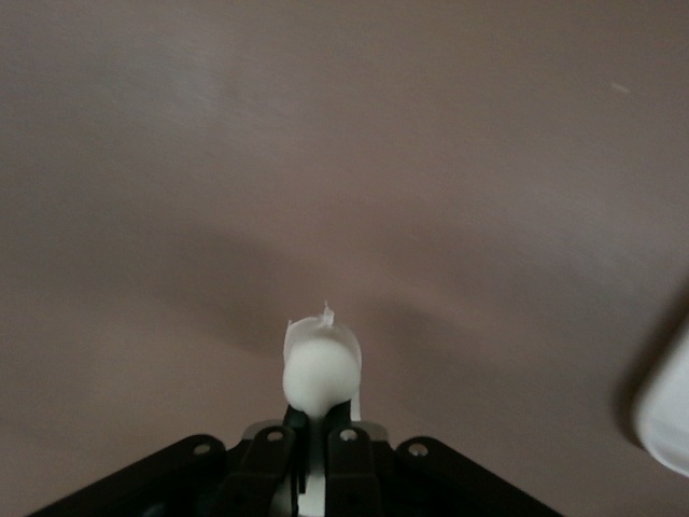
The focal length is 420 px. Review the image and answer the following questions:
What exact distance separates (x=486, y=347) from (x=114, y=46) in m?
0.260

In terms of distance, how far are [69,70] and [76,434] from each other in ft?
0.727

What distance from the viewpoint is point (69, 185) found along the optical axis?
0.234 metres

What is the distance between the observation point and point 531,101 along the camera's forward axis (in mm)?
211

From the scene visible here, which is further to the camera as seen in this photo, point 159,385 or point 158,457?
point 159,385

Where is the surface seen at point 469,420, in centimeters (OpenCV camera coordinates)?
(7.4, 9.5, 25.0)

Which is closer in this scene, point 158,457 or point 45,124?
point 158,457

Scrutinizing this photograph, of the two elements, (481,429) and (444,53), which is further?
(481,429)

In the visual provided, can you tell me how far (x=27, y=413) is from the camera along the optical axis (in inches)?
10.54

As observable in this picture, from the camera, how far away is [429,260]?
0.231m

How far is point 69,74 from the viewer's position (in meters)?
0.222

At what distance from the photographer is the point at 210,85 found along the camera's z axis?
21.8 centimetres

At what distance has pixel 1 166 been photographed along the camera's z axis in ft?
0.769

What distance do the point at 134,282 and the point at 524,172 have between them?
0.749ft

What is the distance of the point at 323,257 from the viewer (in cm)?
23.4

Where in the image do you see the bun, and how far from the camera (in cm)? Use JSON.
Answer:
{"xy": [320, 365], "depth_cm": 13.0}

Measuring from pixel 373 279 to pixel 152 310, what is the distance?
0.133 m

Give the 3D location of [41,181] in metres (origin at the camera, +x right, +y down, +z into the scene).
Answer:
(-0.174, -0.046, 0.235)
